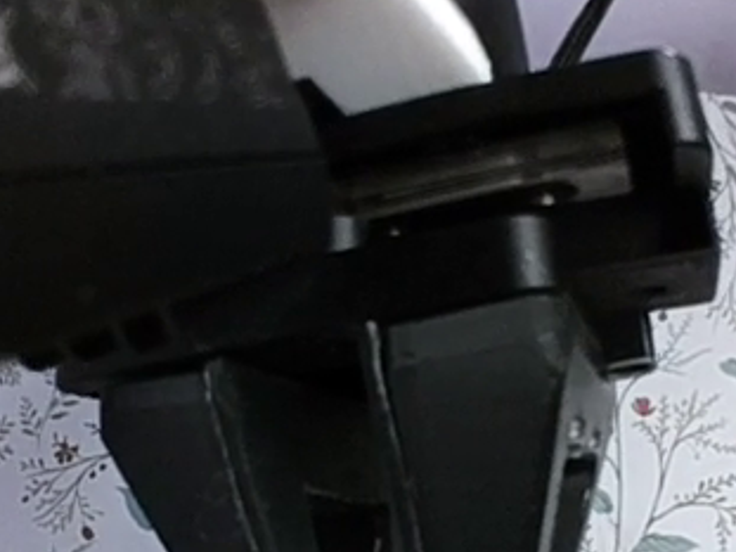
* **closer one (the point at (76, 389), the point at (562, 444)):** The point at (562, 444)
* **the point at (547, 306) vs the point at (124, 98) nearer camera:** The point at (124, 98)
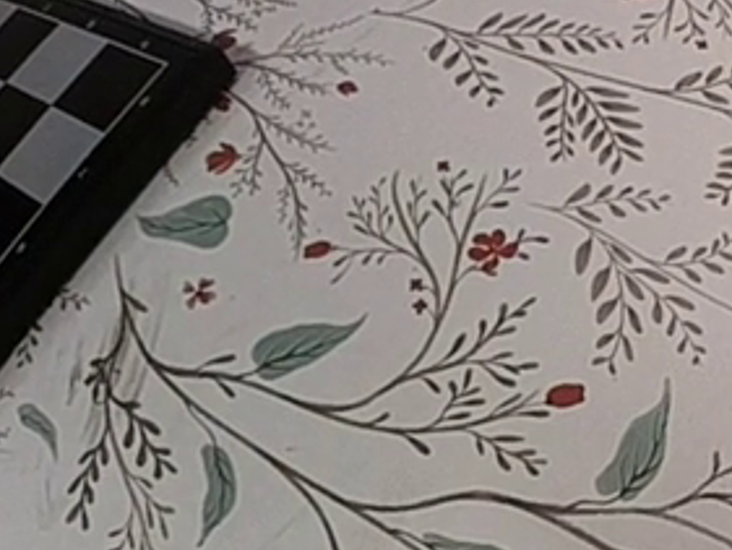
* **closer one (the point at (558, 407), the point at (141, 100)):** The point at (558, 407)
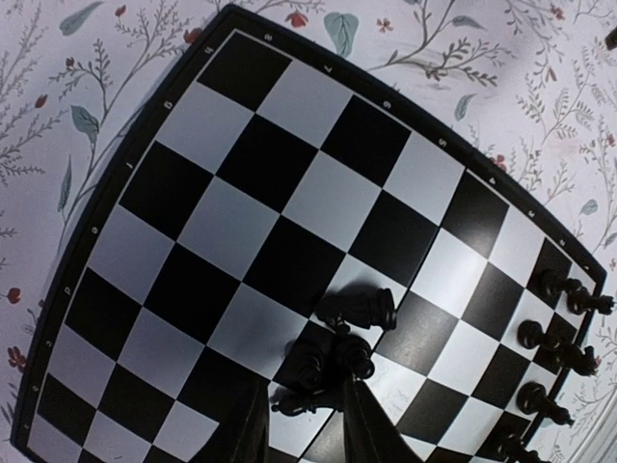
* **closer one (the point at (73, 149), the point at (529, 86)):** The point at (73, 149)
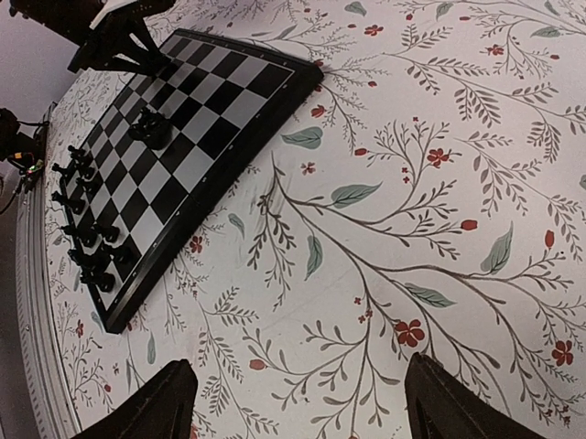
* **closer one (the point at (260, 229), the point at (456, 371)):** The point at (456, 371)
